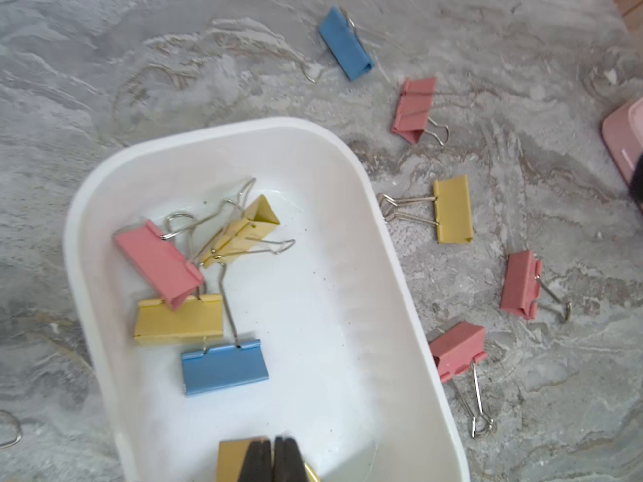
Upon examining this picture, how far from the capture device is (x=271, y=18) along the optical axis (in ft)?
0.875

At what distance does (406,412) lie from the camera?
20.6 cm

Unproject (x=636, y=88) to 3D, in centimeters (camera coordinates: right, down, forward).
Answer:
(35.2, -16.0, 44.9)

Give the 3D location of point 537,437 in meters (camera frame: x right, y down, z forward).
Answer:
(0.174, 0.152, 0.292)

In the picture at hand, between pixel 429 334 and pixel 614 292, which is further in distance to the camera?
pixel 614 292

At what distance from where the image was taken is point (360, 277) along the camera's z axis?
0.212 meters

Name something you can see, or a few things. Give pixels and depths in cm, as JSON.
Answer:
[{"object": "box", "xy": [386, 351], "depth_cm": 20.8}]

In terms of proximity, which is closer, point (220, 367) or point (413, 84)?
point (220, 367)

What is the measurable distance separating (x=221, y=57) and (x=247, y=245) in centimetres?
13.9

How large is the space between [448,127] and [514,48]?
0.129 meters

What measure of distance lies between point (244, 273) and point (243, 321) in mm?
30

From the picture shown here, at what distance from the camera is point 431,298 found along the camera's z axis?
0.908 ft

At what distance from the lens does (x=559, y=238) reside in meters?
0.350

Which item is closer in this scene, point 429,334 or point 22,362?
point 22,362

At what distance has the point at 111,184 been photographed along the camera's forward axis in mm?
146

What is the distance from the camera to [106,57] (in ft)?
0.685

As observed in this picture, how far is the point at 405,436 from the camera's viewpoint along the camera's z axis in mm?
212

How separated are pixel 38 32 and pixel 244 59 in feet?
0.438
